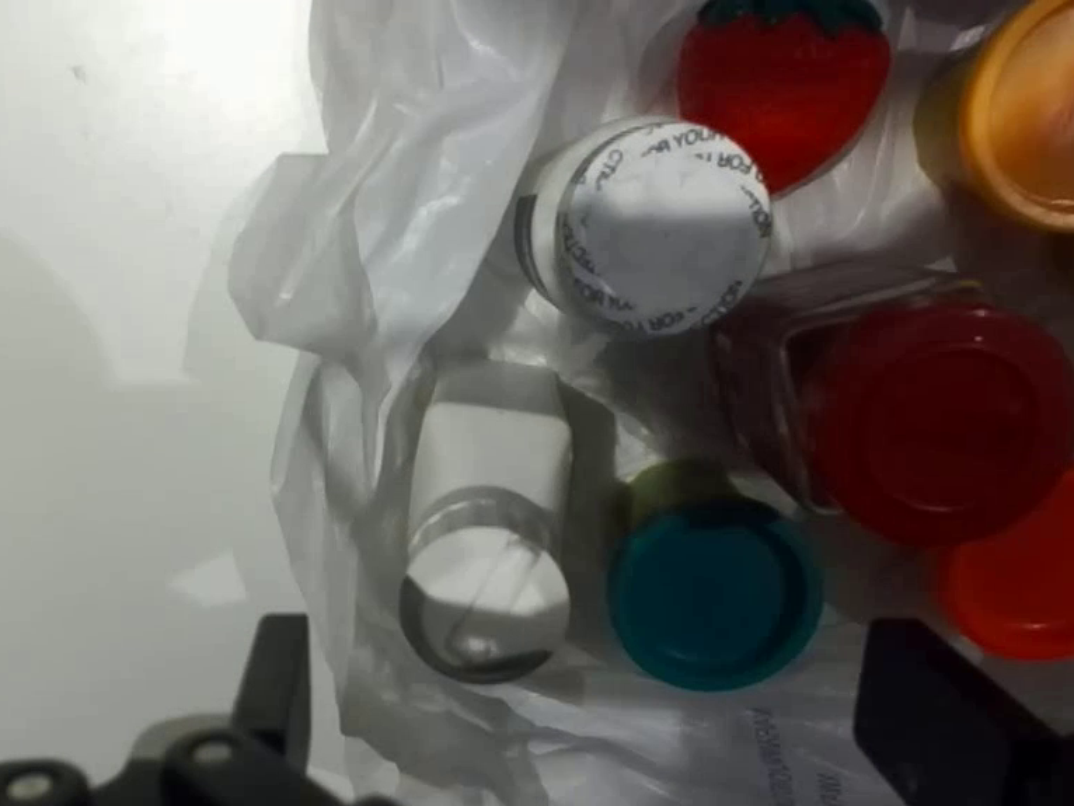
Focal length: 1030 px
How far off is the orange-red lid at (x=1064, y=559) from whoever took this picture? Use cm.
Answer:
23.9 cm
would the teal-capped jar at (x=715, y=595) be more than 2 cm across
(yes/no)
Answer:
Yes
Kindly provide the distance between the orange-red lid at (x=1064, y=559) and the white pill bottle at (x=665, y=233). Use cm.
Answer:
13.0 cm
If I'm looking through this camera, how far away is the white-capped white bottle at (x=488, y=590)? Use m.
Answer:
0.206 m
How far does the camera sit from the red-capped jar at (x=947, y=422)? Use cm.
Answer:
18.0 cm
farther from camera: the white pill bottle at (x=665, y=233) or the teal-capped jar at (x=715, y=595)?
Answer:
The teal-capped jar
